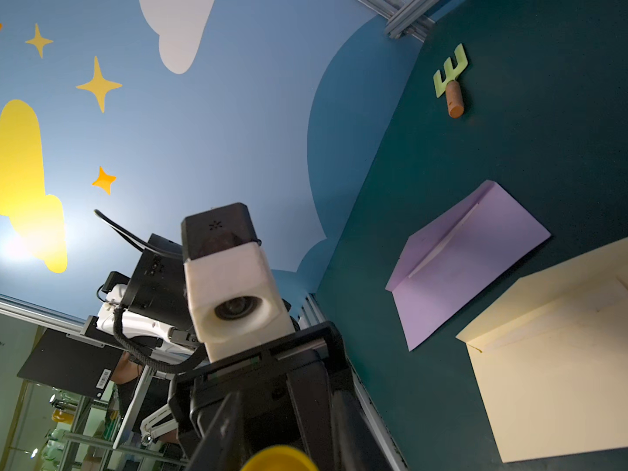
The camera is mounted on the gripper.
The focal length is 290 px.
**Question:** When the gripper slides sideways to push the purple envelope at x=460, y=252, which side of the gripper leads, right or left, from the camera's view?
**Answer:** Right

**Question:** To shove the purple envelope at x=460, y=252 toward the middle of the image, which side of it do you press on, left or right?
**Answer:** Right

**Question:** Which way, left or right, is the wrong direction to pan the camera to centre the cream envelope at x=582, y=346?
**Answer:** Left

